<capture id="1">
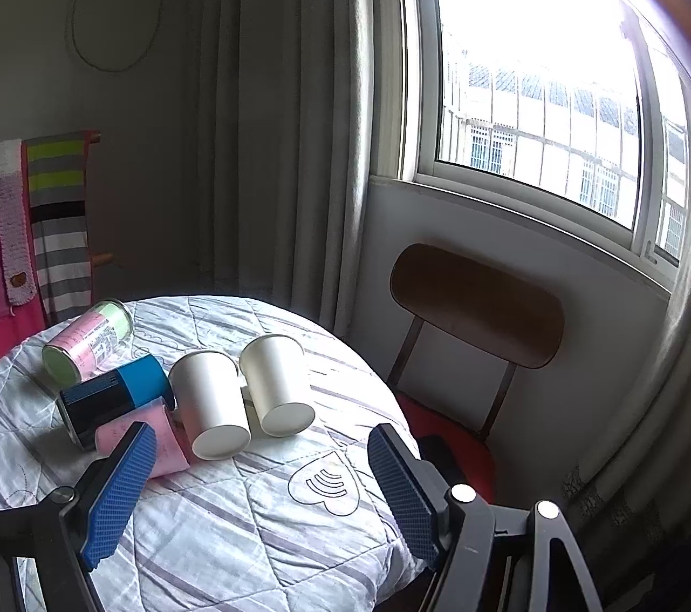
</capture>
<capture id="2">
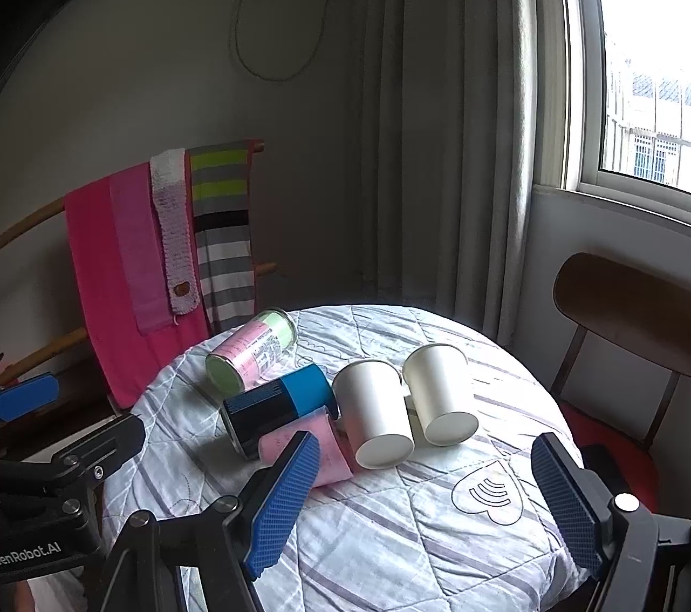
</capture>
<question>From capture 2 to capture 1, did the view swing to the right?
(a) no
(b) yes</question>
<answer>b</answer>
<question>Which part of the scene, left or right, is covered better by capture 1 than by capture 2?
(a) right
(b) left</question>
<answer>a</answer>
